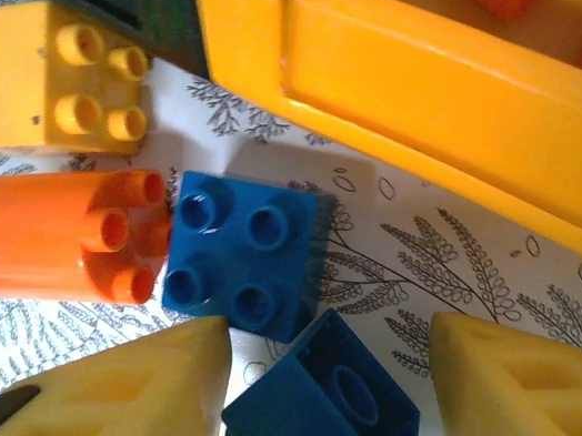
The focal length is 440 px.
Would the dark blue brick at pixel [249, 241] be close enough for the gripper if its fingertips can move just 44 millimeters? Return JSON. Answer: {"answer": true}
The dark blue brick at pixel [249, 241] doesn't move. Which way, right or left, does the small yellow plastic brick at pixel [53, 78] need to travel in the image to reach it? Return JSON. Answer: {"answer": "right"}
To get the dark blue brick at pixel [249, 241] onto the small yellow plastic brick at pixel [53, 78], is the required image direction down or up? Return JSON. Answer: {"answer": "up"}
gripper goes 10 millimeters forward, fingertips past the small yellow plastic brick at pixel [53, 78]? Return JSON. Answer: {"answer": false}
